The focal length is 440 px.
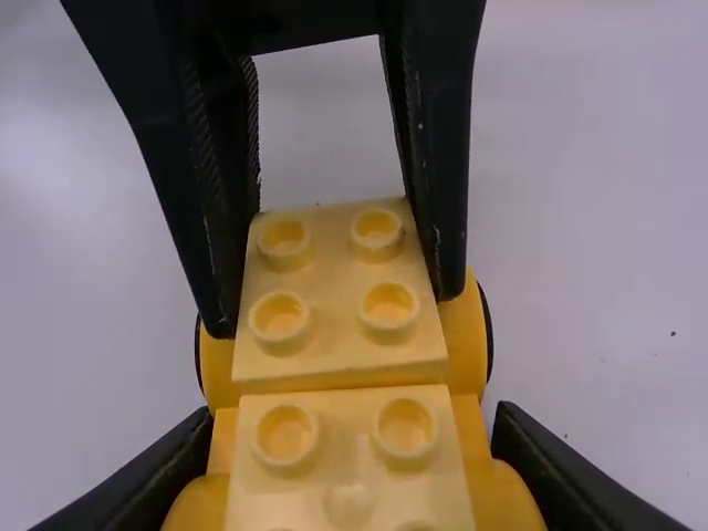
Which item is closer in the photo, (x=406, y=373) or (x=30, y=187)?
(x=406, y=373)

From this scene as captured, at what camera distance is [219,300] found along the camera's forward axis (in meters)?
0.066

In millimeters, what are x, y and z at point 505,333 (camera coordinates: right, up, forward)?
(42, -17, 120)

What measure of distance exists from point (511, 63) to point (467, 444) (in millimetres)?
227

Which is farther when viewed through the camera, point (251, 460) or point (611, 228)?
point (611, 228)

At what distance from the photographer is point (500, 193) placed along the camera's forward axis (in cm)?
16.2

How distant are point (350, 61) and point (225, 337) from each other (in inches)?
8.75

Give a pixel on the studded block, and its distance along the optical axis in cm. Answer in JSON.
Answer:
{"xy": [337, 292], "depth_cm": 6.9}

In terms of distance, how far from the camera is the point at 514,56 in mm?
244

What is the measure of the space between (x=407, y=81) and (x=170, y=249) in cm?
11.3

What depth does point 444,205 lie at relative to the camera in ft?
0.204

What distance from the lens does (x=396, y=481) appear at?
0.171 feet

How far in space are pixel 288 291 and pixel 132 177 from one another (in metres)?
0.143

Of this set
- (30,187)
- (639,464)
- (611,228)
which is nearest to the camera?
(639,464)

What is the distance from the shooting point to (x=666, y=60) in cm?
23.4

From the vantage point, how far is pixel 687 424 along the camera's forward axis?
0.101 metres

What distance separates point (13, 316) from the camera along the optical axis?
0.130 metres

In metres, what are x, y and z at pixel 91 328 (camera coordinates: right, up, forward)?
(-0.078, -0.017, 0.127)
